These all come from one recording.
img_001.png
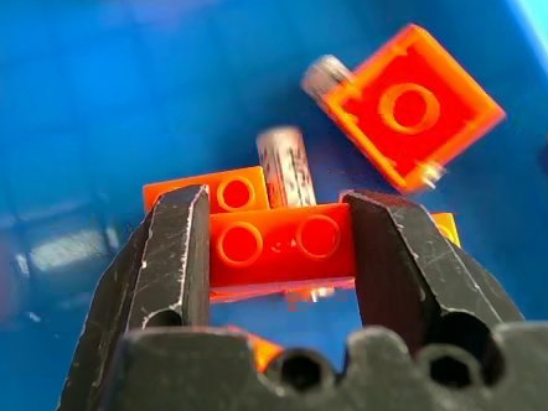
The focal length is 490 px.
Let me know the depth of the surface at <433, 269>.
It's about 7.5 cm away.
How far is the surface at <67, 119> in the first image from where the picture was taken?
Maybe 16.2 cm.
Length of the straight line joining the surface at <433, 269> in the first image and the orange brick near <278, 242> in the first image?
Roughly 3.8 cm.
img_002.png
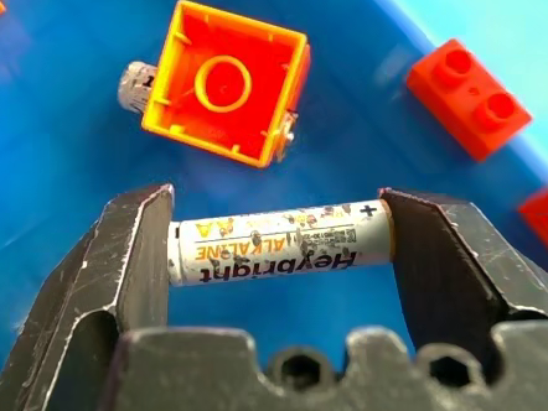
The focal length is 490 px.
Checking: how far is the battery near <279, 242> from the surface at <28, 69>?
About 12.3 cm.
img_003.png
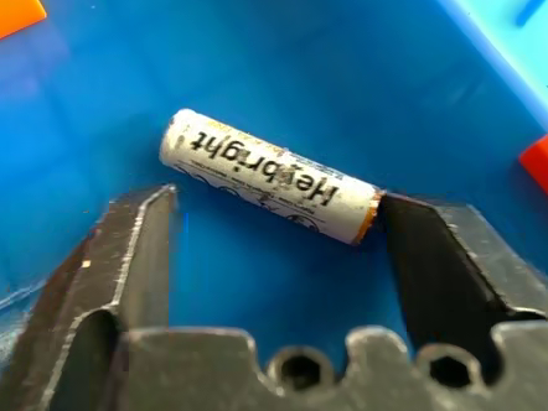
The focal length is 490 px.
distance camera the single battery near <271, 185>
Approximately 10.4 cm.
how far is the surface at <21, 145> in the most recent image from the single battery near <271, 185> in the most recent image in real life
Straight line: 6.4 cm.
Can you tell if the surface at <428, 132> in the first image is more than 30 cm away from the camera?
No.
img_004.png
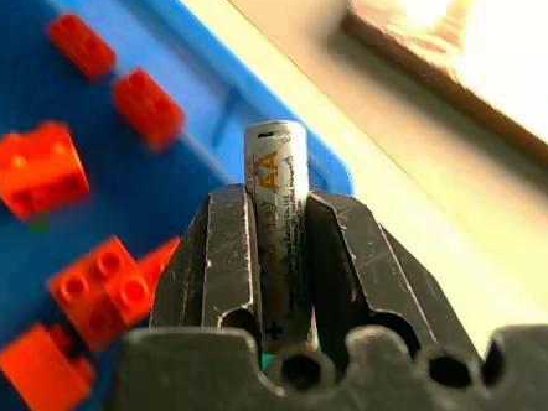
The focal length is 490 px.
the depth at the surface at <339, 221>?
I'd say 8.9 cm.
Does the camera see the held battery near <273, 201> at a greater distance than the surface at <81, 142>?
No.
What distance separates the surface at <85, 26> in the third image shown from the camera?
12.8 cm, roughly.
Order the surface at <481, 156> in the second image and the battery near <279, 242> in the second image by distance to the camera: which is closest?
The battery near <279, 242> in the second image, by the look of it.
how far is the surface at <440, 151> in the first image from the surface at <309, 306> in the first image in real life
5.9 cm or so.
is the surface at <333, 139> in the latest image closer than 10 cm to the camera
No.
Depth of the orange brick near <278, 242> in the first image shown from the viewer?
The orange brick near <278, 242> in the first image shown sits about 10.5 cm away.
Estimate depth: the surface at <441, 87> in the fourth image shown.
It's 24.4 cm away.
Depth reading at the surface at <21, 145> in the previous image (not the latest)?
About 11.7 cm from the camera.
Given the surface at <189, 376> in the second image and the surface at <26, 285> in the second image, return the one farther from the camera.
The surface at <26, 285> in the second image lies farther out.
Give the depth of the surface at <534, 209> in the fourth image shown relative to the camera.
It's about 24.3 cm away.
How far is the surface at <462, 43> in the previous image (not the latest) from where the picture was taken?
It's roughly 12.9 cm from the lens.
